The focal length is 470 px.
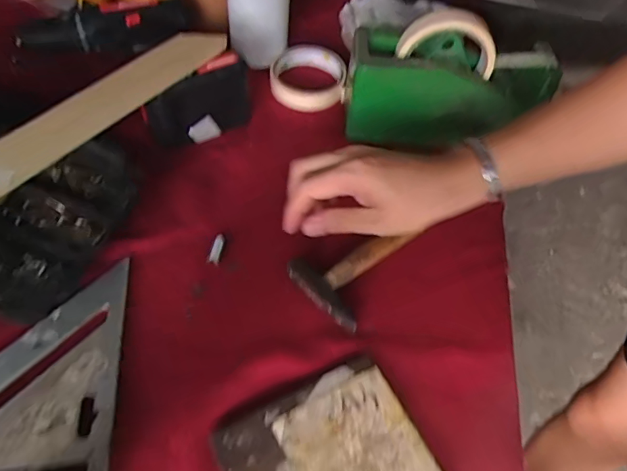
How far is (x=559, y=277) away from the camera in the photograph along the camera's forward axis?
1.33m

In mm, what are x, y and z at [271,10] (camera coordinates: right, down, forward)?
(-47, -250, 527)

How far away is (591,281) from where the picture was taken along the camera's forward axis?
4.347 ft

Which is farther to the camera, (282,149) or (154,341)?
(282,149)

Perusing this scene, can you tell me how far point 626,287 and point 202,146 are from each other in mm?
1321

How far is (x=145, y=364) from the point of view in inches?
13.81

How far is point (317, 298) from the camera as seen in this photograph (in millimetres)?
388

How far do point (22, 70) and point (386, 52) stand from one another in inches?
15.18

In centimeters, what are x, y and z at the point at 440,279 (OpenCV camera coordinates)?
(11.0, 3.8, 41.2)

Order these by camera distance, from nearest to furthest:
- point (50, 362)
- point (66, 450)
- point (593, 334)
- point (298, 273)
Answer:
1. point (66, 450)
2. point (50, 362)
3. point (298, 273)
4. point (593, 334)

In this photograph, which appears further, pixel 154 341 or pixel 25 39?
pixel 25 39

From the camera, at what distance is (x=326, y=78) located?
1.931 feet

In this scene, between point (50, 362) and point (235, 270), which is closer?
point (50, 362)

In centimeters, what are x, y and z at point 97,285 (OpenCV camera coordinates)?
(-17.5, 4.0, 38.3)

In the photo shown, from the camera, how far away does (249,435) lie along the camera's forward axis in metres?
0.32

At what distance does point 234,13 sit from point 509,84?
0.952 feet

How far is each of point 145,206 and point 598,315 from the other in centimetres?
126.3

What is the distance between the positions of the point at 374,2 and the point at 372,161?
1.303ft

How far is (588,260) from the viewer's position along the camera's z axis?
4.443 ft

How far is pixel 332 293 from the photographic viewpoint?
388 mm

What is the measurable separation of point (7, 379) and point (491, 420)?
1.133 feet

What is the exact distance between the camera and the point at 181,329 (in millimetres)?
373

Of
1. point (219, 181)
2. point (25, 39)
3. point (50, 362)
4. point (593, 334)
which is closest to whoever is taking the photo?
point (50, 362)
